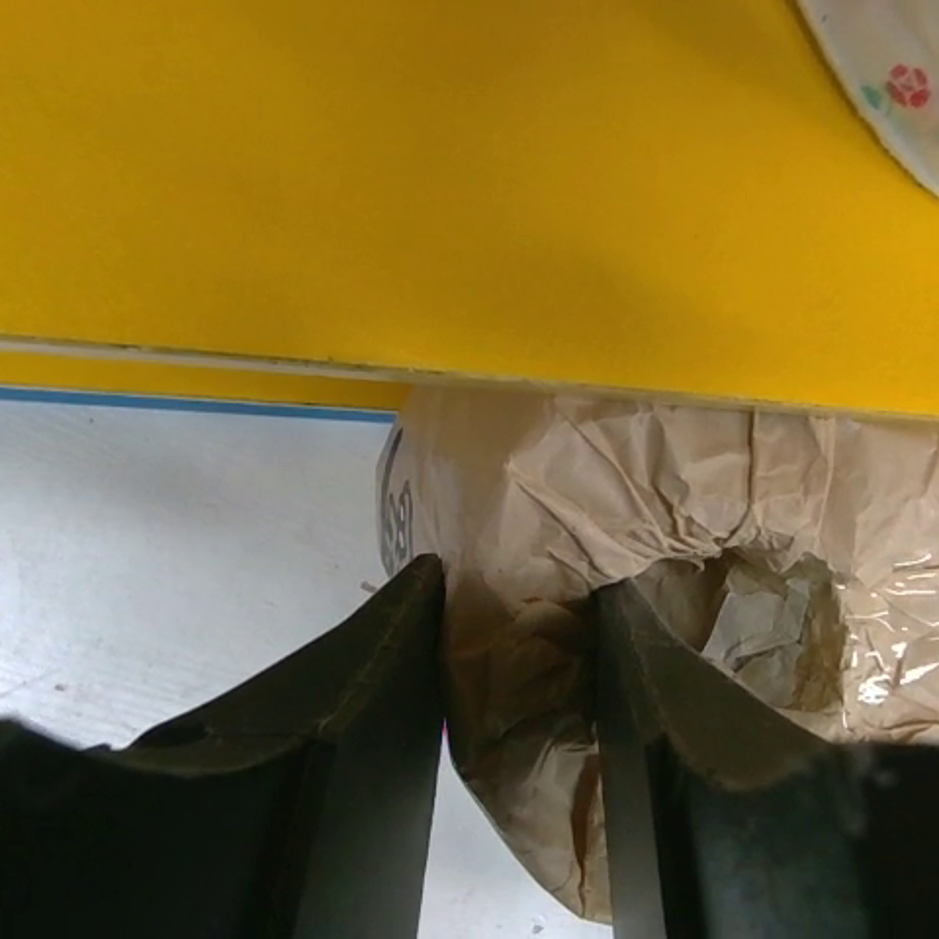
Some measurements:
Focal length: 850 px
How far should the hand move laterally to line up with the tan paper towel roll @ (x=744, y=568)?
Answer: 0.038 m to the right
